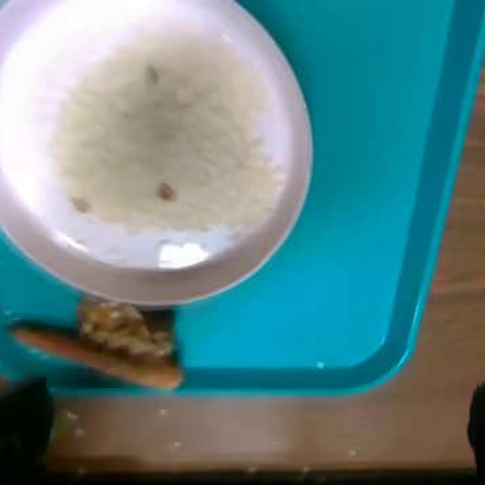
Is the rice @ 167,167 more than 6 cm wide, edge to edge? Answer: yes
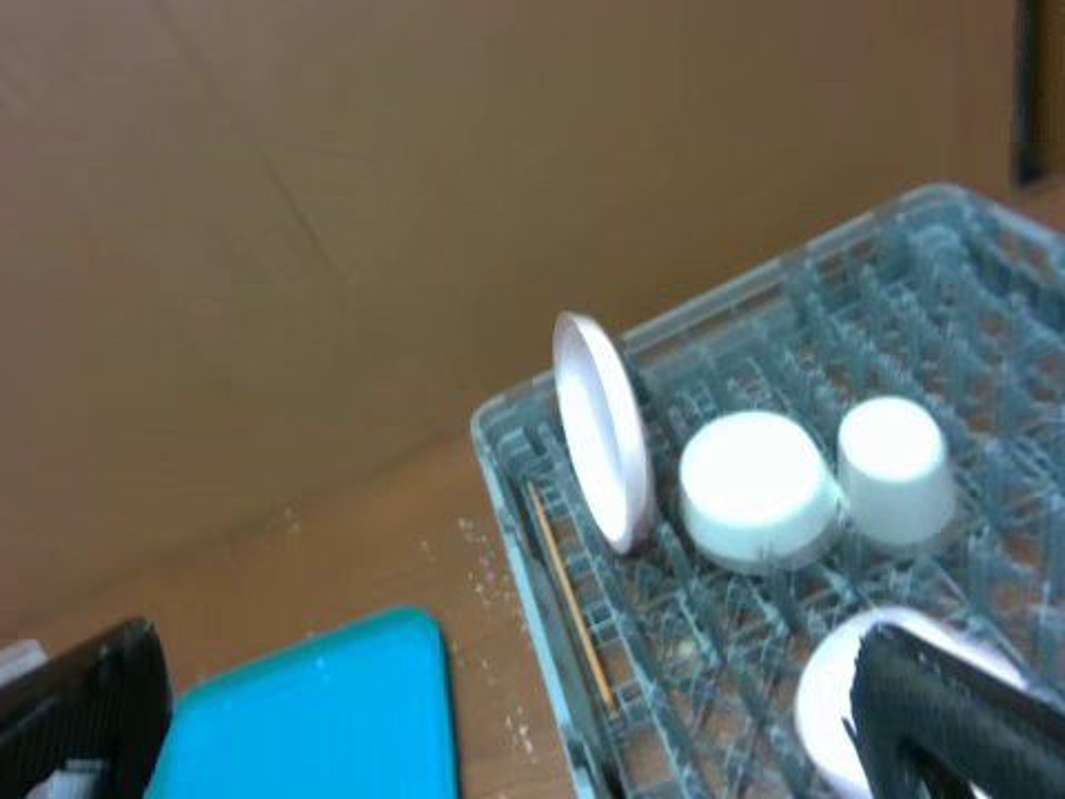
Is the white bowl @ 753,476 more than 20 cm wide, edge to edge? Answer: no
